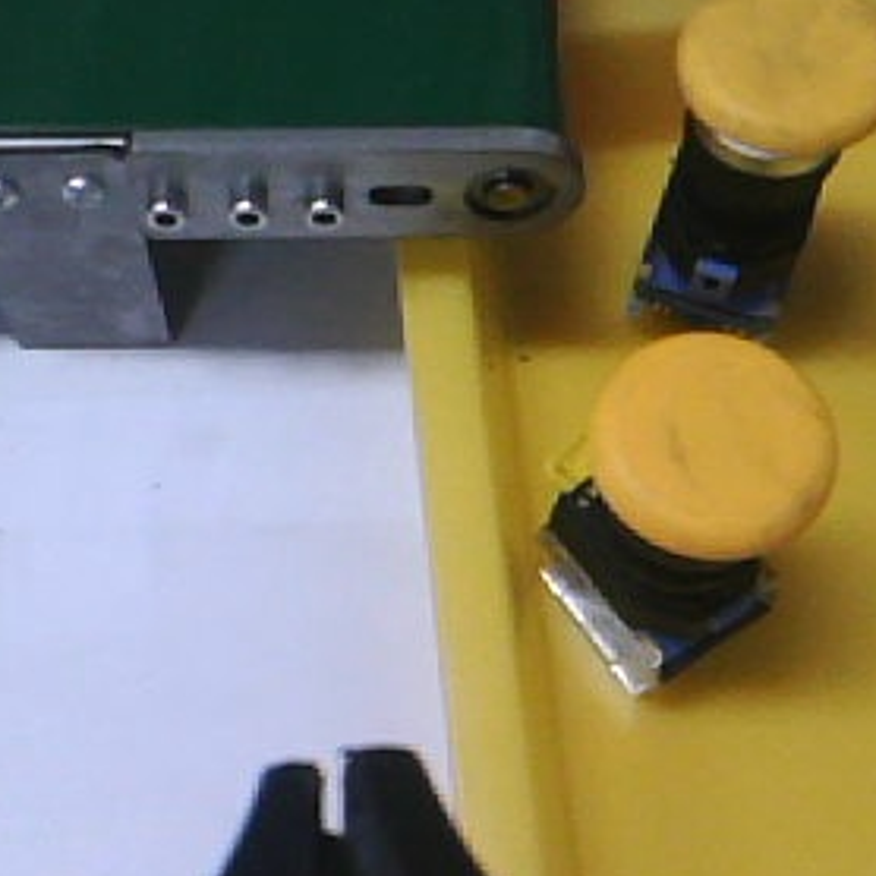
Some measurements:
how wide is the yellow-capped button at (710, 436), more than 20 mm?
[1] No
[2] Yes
[2]
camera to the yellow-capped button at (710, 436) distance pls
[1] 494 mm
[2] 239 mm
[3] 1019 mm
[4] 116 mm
[2]
